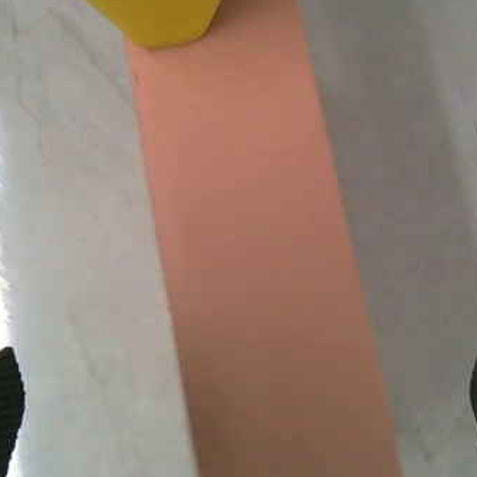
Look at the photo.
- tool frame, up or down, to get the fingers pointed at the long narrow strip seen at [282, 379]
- down
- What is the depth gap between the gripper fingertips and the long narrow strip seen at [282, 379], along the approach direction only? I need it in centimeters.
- around 2.0cm
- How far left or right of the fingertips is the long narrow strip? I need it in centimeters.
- 0.8cm right
